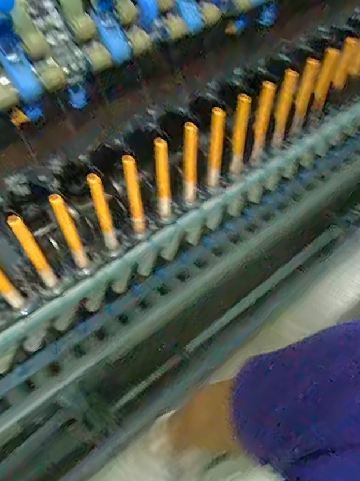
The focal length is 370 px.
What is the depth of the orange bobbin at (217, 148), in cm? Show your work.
Endpoints: (219, 107), (212, 188)
Real size ≈ 17.0 cm
Size in the image = √((219 - 212)² + (188 - 107)²) = 81 px
Distance from the camera = focal length · real size / size in the image = 370 · 17.0 / 81 = 77.7 cm
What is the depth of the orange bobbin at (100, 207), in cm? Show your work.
Endpoints: (91, 172), (114, 250)
Real size ≈ 14.9 cm
Size in the image = √((114 - 91)² + (250 - 172)²) = 81 px
Distance from the camera = focal length · real size / size in the image = 370 · 14.9 / 81 = 68.1 cm
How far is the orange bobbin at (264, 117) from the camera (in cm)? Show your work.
Endpoints: (270, 81), (252, 163)
Real size ≈ 18.5 cm
Size in the image = √((270 - 252)² + (163 - 81)²) = 84 px
Distance from the camera = focal length · real size / size in the image = 370 · 18.5 / 84 = 81.5 cm
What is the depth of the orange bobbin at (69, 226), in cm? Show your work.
Endpoints: (54, 194), (85, 268)
Real size ≈ 14.3 cm
Size in the image = √((85 - 54)² + (268 - 194)²) = 80 px
Distance from the camera = focal length · real size / size in the image = 370 · 14.3 / 80 = 66.1 cm
